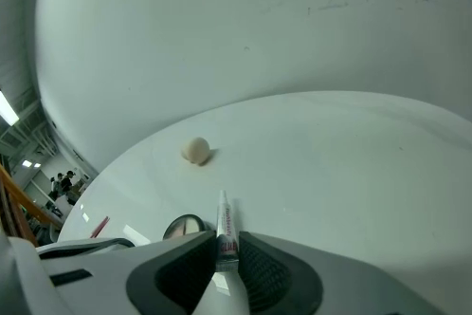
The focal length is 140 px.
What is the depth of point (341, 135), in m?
0.153
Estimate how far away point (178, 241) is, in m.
0.086
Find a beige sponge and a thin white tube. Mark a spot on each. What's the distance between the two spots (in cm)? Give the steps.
Beige sponge: pixel (196, 150), depth ~ 21.2 cm
Thin white tube: pixel (226, 226), depth ~ 11.5 cm
Offset in the image plane ~ 8.7 cm
Depth offset = 21.2 - 11.5 = 9.7 cm
Total distance = sqrt(offset in the image plane**2 + depth offset**2) = sqrt(8.7**2 + 9.7**2) = 13.0 cm
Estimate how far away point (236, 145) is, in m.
0.229
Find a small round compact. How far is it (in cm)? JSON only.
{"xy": [182, 228], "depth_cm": 13.0}
